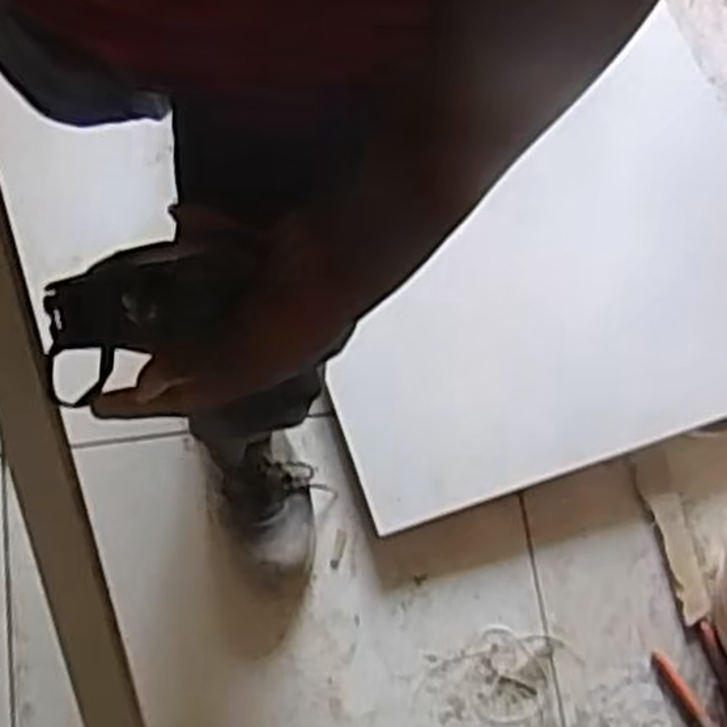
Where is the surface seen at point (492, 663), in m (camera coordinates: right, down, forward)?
(0.152, 0.354, 1.193)

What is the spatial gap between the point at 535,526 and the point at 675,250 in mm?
432

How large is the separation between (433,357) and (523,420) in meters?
0.138

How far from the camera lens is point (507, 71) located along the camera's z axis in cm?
42.5

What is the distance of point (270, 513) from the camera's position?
115.2 centimetres

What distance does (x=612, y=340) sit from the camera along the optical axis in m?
1.314

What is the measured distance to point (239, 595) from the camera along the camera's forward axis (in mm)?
1198

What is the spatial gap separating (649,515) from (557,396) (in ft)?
0.599

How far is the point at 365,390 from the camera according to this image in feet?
4.007

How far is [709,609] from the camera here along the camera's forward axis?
3.998 ft

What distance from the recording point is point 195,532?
47.75 inches

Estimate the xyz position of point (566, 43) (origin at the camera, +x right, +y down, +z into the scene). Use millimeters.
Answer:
(84, -133, 409)

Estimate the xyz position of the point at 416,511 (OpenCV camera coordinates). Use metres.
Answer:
(0.062, 0.176, 1.190)

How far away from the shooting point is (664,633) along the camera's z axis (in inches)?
47.90

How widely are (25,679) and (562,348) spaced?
778 millimetres

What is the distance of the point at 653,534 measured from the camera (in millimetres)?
1243
